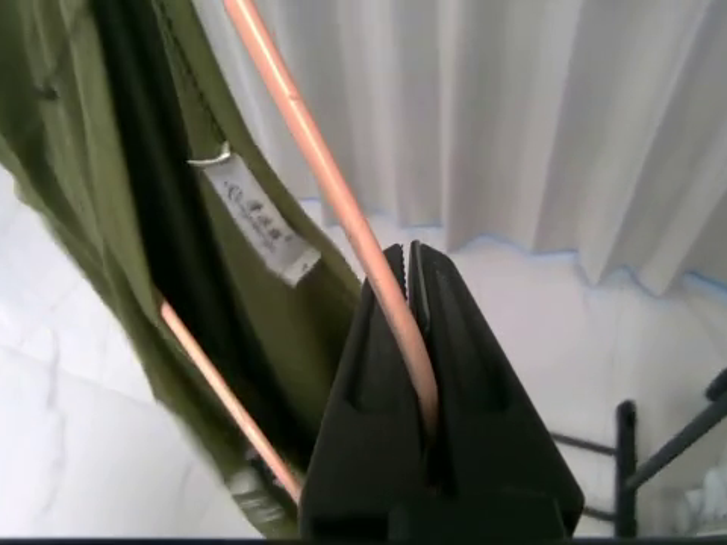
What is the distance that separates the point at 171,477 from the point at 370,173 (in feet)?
3.282

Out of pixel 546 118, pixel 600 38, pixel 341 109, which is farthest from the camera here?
pixel 341 109

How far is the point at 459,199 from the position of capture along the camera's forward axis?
4.527ft

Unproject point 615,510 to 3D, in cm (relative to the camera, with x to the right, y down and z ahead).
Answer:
(53.0, 50.2, 102.3)

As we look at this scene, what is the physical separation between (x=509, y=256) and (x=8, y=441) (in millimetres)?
1478

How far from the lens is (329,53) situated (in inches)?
48.33

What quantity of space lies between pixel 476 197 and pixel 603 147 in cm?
35.7

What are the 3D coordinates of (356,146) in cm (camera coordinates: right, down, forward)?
(-2.2, -37.8, 146.3)

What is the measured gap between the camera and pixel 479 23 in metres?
1.019

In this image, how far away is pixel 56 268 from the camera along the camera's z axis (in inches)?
65.33

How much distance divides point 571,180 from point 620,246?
214 mm

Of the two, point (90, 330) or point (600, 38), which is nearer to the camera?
point (600, 38)

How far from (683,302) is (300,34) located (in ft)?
4.041

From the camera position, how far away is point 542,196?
1.286 m

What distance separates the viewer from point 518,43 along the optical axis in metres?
1.039

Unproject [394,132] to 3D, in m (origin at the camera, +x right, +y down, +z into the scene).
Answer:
(0.083, -0.382, 1.335)

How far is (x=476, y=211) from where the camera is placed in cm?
143.7

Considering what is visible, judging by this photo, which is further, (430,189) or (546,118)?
(430,189)

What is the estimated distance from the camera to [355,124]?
1402 millimetres

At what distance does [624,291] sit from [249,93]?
3.968ft

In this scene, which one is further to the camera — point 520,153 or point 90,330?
point 90,330

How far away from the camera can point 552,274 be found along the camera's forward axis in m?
1.438

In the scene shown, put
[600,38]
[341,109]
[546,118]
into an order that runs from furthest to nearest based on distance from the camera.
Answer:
[341,109] → [546,118] → [600,38]
